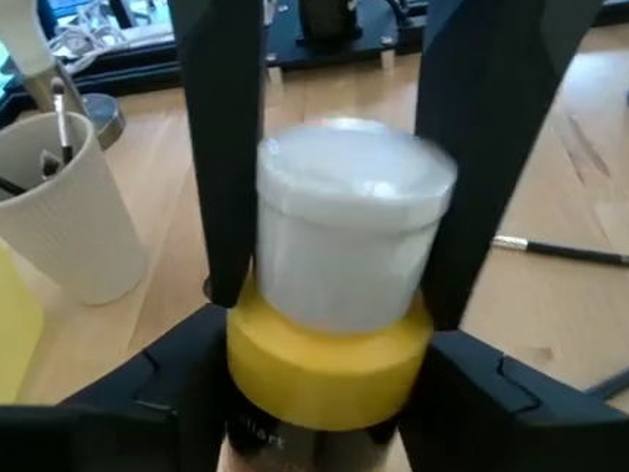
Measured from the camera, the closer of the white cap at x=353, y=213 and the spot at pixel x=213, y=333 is the white cap at x=353, y=213.
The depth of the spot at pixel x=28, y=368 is 282 mm.
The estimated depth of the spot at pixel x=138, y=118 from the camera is 462 mm.
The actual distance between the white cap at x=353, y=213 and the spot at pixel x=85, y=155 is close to 229 mm.
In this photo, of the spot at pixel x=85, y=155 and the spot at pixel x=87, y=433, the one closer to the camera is the spot at pixel x=87, y=433.
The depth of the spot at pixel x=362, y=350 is 68 mm.
